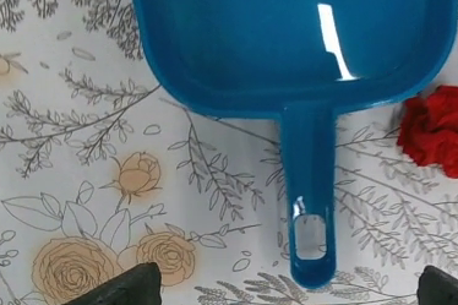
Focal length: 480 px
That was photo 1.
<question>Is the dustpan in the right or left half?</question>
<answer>right</answer>
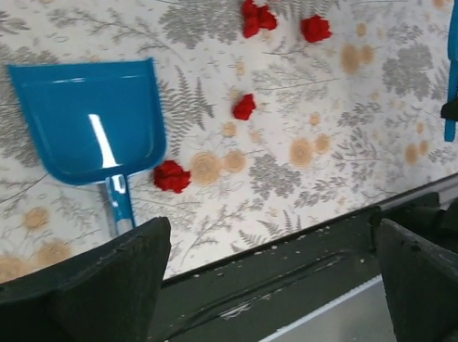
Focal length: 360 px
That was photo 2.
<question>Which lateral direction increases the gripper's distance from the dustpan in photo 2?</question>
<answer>right</answer>
